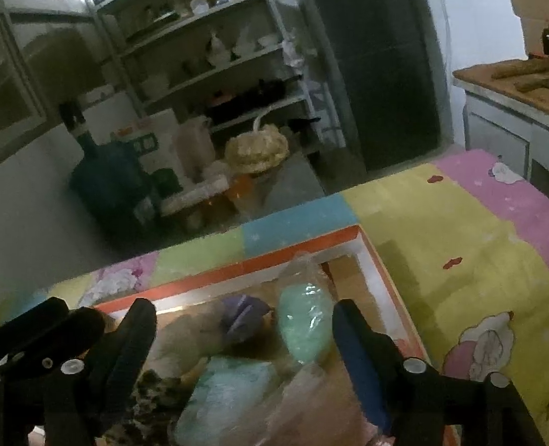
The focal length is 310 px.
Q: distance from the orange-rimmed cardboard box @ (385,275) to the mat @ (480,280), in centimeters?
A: 8.5
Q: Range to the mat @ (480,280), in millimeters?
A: 205
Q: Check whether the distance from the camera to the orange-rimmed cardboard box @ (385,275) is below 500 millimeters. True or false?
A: True
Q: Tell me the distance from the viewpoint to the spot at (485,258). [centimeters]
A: 21.9
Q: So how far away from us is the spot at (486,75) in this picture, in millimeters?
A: 729
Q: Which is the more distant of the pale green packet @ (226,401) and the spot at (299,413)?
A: pale green packet @ (226,401)
